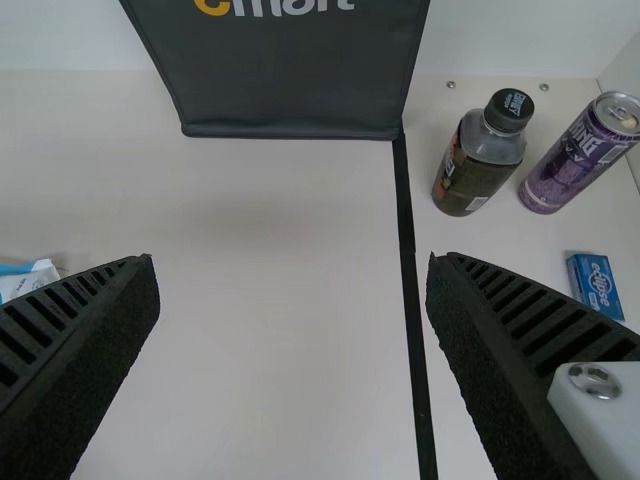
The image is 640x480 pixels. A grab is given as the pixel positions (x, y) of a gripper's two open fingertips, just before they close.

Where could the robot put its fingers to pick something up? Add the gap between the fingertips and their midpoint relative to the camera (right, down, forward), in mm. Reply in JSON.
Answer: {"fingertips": [[471, 106], [534, 128]], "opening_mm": 63, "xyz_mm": [177, -119, 381]}

